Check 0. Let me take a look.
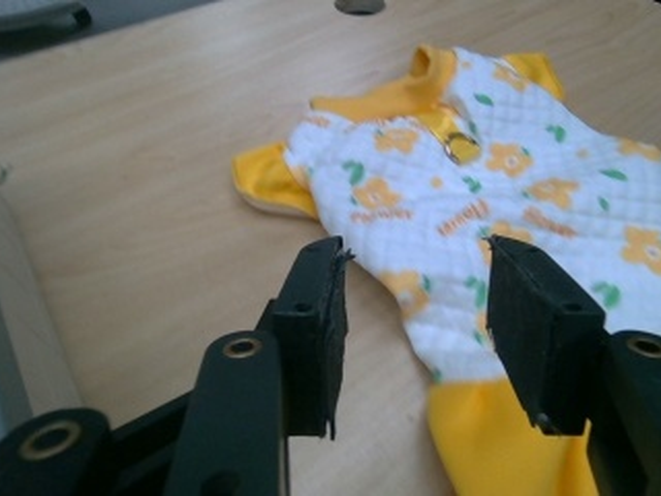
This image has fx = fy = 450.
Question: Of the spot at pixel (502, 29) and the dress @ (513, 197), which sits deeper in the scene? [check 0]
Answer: the spot at pixel (502, 29)

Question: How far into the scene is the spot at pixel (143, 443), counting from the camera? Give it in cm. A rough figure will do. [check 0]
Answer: 7 cm

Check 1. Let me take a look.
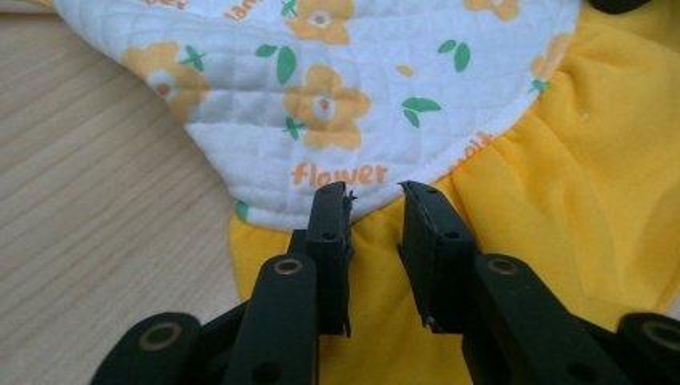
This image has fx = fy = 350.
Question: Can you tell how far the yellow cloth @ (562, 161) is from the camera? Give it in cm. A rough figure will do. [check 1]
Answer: 10 cm

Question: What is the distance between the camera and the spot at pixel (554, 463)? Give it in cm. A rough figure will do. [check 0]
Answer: 16 cm

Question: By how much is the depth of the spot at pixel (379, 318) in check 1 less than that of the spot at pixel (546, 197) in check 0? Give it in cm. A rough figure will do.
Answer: 15 cm

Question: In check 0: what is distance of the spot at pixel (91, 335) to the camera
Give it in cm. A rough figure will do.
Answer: 22 cm

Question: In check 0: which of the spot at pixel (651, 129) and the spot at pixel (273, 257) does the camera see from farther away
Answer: the spot at pixel (651, 129)

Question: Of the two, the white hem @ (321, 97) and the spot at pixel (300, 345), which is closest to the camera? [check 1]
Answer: the spot at pixel (300, 345)

